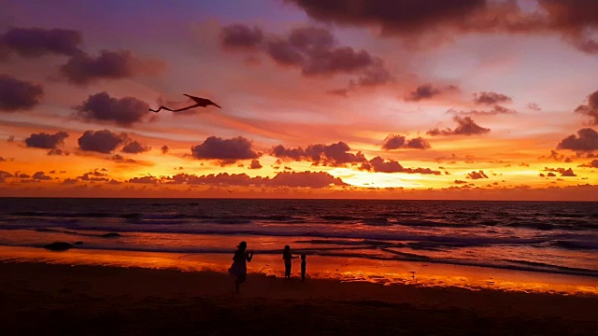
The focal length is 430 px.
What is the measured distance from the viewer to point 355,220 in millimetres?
65750

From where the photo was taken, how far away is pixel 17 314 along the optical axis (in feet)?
34.0

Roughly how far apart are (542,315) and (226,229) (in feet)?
120

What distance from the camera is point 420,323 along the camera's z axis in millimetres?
10516

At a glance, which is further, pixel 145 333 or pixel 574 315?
pixel 574 315

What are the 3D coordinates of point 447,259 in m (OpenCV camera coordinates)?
(8.37, 5.15, 24.20)

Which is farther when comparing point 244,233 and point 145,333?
point 244,233

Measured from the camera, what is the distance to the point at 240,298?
12891 mm

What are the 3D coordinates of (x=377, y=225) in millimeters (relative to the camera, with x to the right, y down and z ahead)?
(10238, 7452, 55562)

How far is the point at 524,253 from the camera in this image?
27.8 metres

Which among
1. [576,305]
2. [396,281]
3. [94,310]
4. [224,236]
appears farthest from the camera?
[224,236]

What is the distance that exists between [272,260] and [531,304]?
12352 millimetres

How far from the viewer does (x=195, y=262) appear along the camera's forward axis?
70.0 feet

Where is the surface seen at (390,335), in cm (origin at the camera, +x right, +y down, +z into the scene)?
(199, 366, 934)

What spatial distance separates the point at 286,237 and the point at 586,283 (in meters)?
23.6

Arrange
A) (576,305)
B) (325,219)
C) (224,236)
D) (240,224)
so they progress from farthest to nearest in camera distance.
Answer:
(325,219) → (240,224) → (224,236) → (576,305)

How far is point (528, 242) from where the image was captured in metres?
35.8

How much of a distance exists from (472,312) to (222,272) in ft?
34.2

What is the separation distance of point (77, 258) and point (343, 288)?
15.0 meters

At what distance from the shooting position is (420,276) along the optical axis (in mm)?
18141

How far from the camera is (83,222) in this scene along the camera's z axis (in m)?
54.2

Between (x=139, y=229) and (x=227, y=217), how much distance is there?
2517 cm

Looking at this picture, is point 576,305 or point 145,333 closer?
point 145,333
